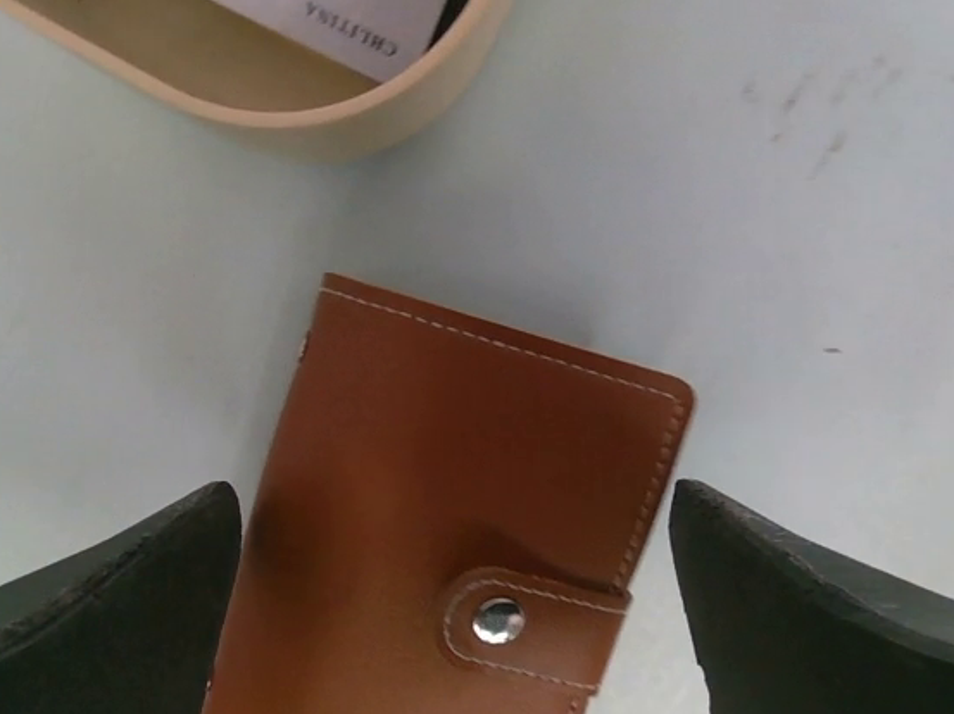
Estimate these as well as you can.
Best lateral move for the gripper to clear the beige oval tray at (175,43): right.
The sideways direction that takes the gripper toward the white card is left.
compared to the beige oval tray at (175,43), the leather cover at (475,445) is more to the right in this shot.
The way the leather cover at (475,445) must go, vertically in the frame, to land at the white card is up.
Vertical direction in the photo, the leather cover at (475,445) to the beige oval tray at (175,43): up.
